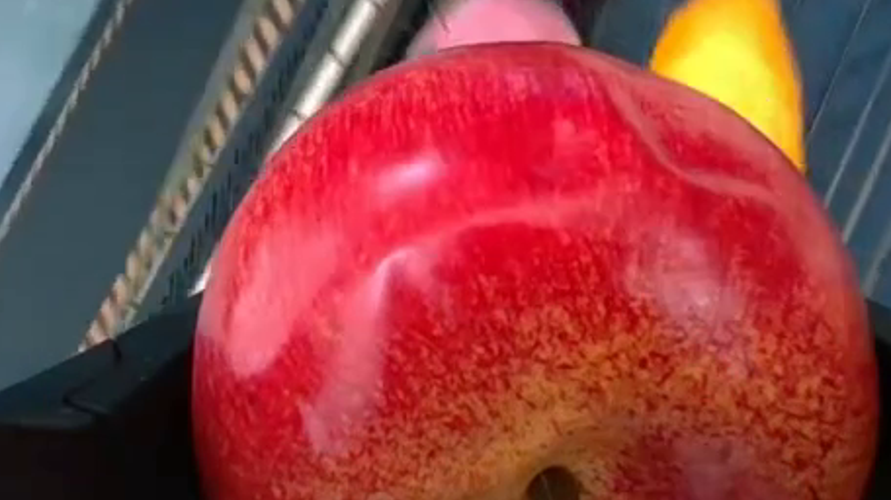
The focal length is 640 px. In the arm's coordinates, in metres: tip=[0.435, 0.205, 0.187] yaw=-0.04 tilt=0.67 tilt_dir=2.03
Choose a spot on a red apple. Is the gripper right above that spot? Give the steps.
Red apple: at (536, 290)
Where the gripper would land: (501, 288)
Gap right in the picture ≈ 0.017 m
Gap up in the picture ≈ -0.003 m
Picture right, in the arm's axes = (cos(yaw), sin(yaw)) = (cos(-0.04), sin(-0.04)) = (0.999, -0.040)
Picture up, in the arm's axes = (-sin(yaw), cos(yaw)) = (0.040, 0.999)
Move = gap right × picture right + gap up × picture up = 0.017 × (0.999, -0.040) + (-0.003) × (0.040, 0.999) = (0.017, -0.004) m
New position = tip + move = (0.435, 0.205) + (0.017, -0.004) = (0.452, 0.201) m
Length of the move = √(0.017² + (-0.004)²) = 0.017 m
Lined up (within 0.02 m)? 0.017 < 0.02, so yes
